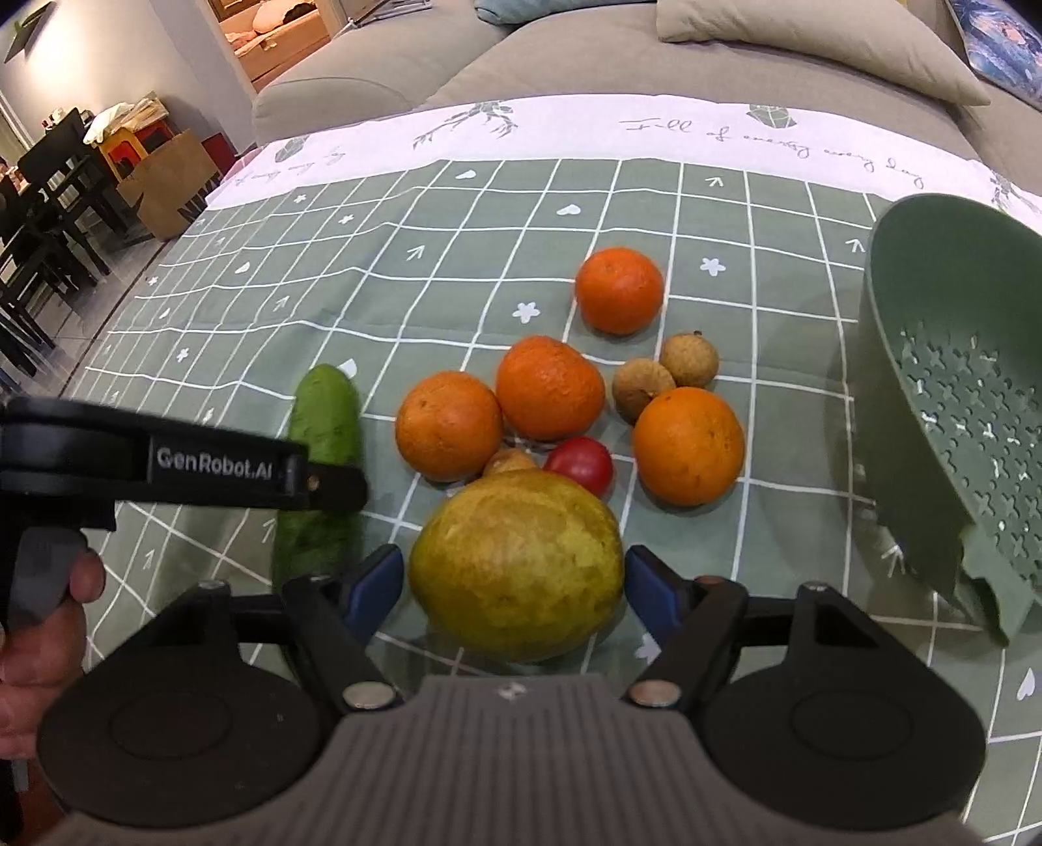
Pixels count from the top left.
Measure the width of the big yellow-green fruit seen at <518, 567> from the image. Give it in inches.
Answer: 2 inches
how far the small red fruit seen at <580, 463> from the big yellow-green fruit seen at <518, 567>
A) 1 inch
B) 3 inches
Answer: B) 3 inches
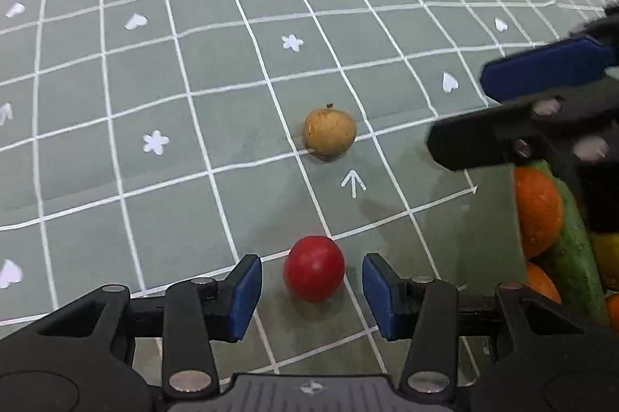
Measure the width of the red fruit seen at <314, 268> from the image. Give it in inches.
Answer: 1 inch
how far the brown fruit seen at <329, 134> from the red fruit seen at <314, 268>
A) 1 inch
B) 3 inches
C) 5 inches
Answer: B) 3 inches
